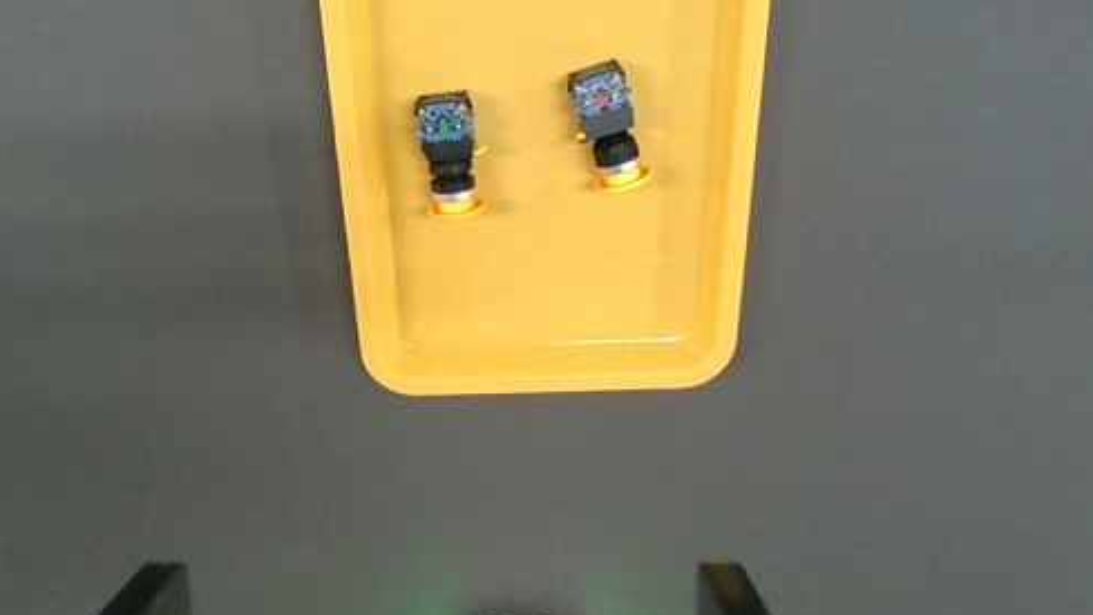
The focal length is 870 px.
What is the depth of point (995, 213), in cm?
59.4
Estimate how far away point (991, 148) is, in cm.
57.4
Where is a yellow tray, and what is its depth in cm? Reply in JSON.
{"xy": [546, 142], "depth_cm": 57.4}
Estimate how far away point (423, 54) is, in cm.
54.8
